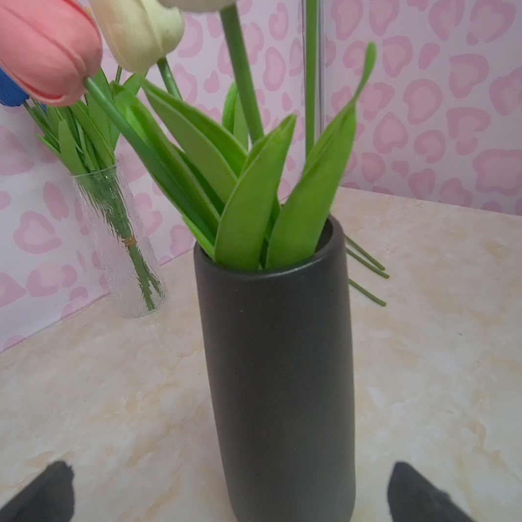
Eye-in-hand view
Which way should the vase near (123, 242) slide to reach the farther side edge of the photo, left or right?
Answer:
right
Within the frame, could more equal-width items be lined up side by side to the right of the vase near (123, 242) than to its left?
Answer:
yes
